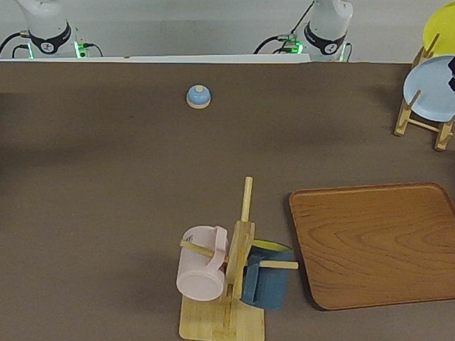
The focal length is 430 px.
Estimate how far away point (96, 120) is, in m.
1.117
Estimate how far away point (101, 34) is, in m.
1.937
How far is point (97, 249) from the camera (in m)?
0.918
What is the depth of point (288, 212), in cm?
97.1
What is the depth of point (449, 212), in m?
0.977
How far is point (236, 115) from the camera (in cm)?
113.4
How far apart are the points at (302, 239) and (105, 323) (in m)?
0.437
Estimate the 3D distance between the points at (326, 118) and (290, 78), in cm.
16.2
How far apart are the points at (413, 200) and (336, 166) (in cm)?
18.2
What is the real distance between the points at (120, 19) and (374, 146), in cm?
121.7
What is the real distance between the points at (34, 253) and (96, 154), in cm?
27.3
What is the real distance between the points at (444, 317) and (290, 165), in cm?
43.2
